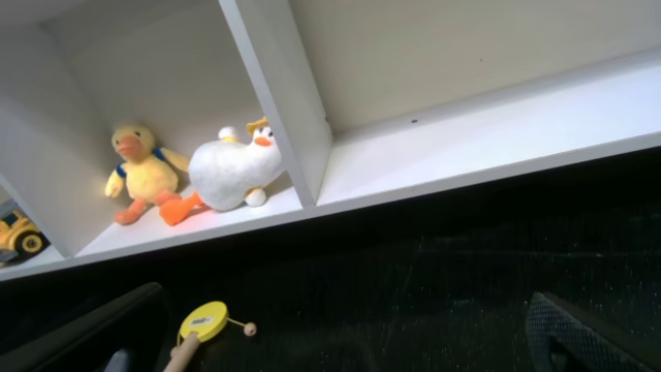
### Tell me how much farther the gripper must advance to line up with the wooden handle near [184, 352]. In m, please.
0.128 meters forward.

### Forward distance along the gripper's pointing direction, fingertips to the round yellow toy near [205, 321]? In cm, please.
Around 16.7 centimeters to go.

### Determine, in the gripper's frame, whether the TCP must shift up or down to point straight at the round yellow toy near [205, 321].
Shift down.

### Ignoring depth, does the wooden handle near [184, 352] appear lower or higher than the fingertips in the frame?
The wooden handle near [184, 352] is lower in the frame.

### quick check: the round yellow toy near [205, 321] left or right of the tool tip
I'd say left.

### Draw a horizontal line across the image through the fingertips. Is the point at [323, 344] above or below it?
The point at [323, 344] appears below the fingertips in the image.

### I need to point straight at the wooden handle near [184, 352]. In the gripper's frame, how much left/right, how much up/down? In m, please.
It's 0.137 meters left and 0.209 meters down.

